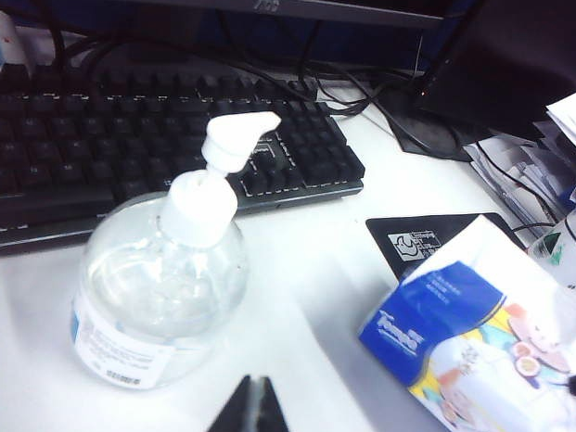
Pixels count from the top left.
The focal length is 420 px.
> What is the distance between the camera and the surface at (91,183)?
The camera is 0.276 meters from the surface at (91,183).
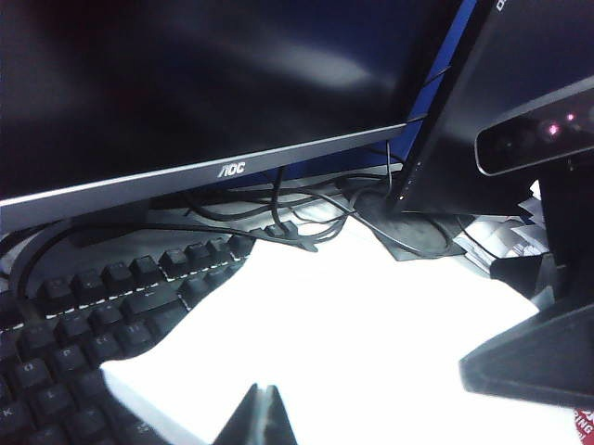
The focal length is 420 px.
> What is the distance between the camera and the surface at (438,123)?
The camera is 0.478 meters from the surface at (438,123).
